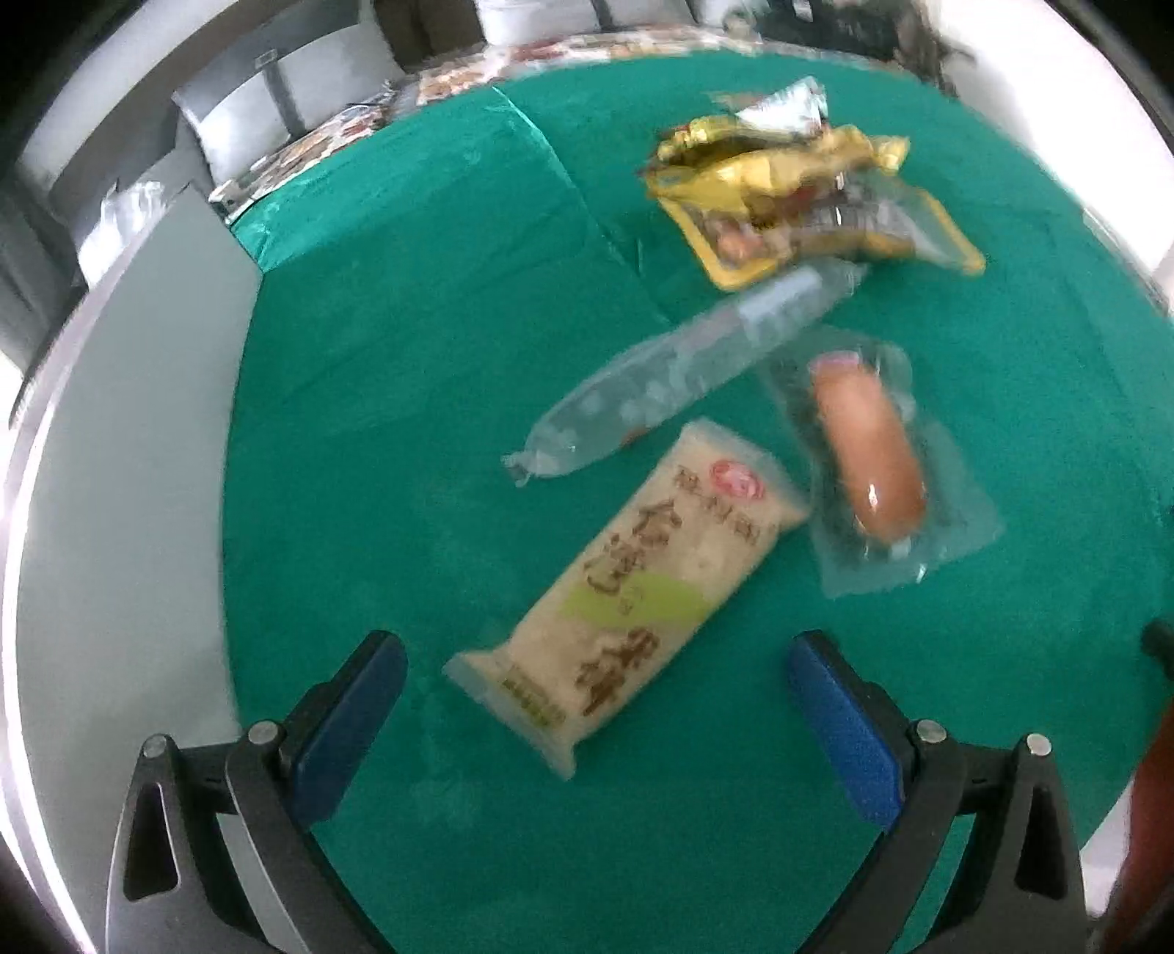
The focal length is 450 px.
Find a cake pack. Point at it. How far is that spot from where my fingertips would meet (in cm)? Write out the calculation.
Where the fingertips would meet: at (596, 614), depth ≈ 13.1 cm
Cake pack: at (624, 580), depth ≈ 10.9 cm
Ahead = object depth - fingertip depth = 10.9 - 13.1 = -2.2 cm
Right of the fingertips ≈ 0.7 cm
Down from the fingertips ≈ -1.4 cm
Total distance = √(ahead² + right² + down²) = √((-2.2)² + 0.7² + (-1.4)²) = 2.7 cm
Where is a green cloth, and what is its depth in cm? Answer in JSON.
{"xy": [412, 353], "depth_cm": 16.5}
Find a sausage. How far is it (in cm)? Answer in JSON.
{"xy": [870, 448], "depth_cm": 10.6}
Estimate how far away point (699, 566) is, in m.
0.109
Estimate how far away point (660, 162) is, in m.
0.128
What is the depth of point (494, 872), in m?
0.094
